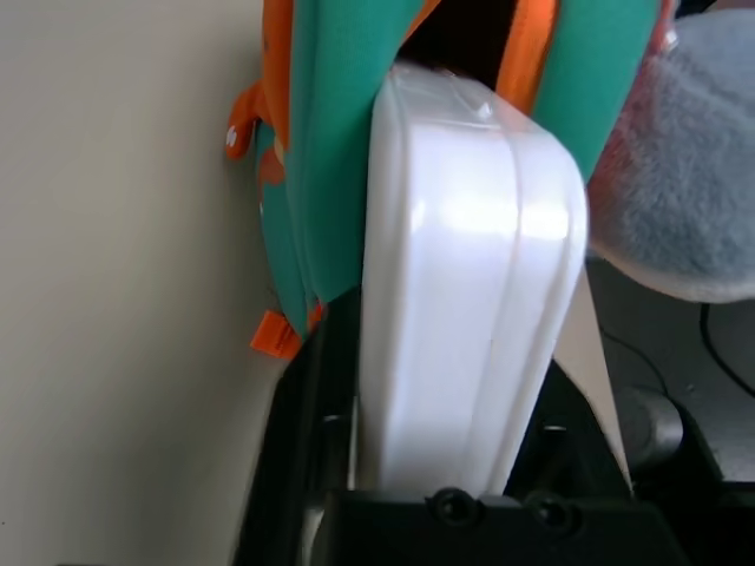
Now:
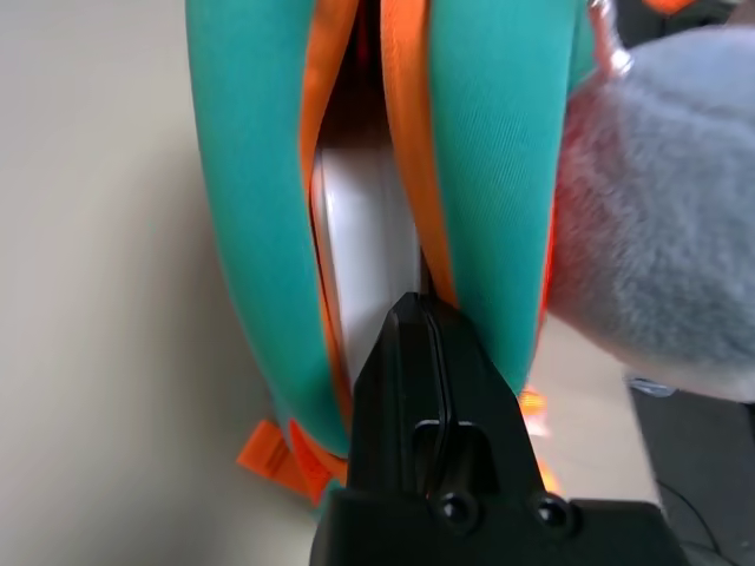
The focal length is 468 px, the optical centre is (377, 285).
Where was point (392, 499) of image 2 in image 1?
on the gripper
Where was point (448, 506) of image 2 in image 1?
on the gripper
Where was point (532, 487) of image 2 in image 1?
on the gripper
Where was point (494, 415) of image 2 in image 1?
on the gripper
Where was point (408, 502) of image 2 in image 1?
on the gripper
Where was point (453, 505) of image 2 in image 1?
on the gripper
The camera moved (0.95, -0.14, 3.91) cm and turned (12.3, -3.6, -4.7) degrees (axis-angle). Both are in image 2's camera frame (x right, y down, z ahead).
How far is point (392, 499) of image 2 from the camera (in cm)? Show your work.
In image 1: it moves with the camera, so can't triangulate
Estimated depth ≈ 6.2 cm
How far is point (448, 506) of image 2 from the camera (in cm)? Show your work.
In image 1: it moves with the camera, so can't triangulate
Estimated depth ≈ 6.3 cm
